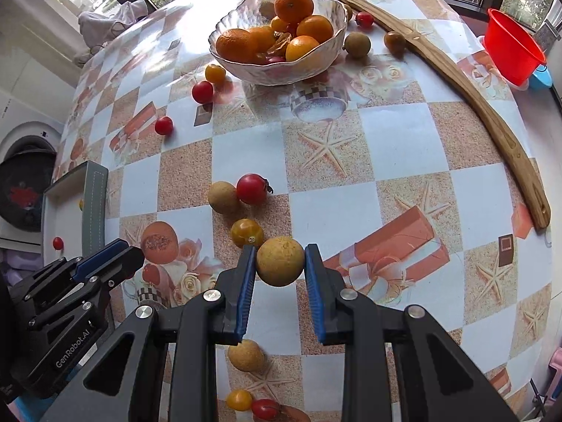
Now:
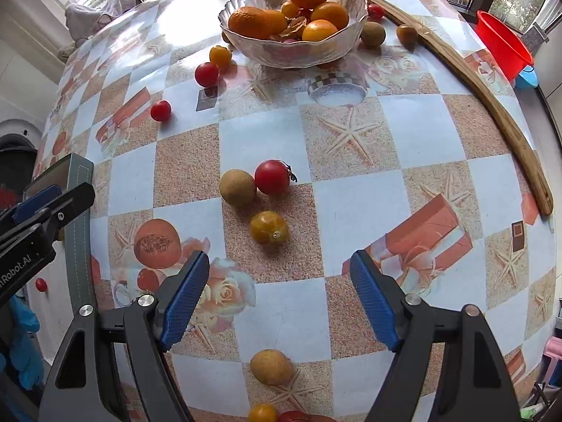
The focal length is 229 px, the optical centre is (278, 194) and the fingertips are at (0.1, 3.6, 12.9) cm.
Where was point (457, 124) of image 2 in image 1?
[442, 133]
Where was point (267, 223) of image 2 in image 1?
[244, 229]
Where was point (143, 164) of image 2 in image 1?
[149, 173]
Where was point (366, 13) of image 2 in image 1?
[344, 26]
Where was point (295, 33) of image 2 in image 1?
[279, 50]
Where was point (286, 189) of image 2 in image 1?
[265, 199]
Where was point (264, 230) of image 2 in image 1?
[241, 235]
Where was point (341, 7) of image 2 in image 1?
[325, 19]
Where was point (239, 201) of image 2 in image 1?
[223, 209]
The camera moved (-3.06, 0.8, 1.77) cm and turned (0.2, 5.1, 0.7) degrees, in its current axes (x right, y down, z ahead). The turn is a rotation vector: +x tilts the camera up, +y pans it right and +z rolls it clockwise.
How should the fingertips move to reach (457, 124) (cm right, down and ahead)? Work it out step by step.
In image 1: (442, 133)
Lens distortion: too large to triangulate
Depth ≈ 14.3 cm
Right of the camera ≈ 15.2 cm
Down from the camera ≈ -6.0 cm
Offset = (right, down, depth) − fingertips = (15.2, -6.0, 14.3) − (0.1, 3.6, 12.9) = (15.1, -9.6, 1.4) cm
Would the fingertips close on that exact spot? no
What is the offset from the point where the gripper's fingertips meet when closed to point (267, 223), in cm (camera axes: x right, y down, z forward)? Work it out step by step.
In image 1: (244, 229)
Lens distortion: small
With the camera's turn undone = (244, 229) rotated by (-0.2, -5.1, -0.7) degrees = (223, 231)
Disparity in x = 223 − 267 = -44 px
Pixels from centre = 223 − 278 = -55 px
Depth = (focal length × move right − pixels from centre × move ahead) / disparity = (229 × (-3.06) − (-55) × 1.77) / (-44) = (-700.74 − (-97.35)) / (-44) = -603.39 / (-44) = 13.7 cm
Right of the camera = (x − centre x) × depth / focal length = (267 − 278) × 13.7 / 229 = -0.7 cm
Down from the camera = (y − centre y) × depth / focal length = (223 − 194) × 13.7 / 229 = 1.7 cm
Offset = (right, down, depth) − fingertips = (-0.7, 1.7, 13.7) − (0.1, 3.6, 12.9) = (-0.8, -1.9, 0.8) cm
Would the fingertips close on that exact spot? maybe
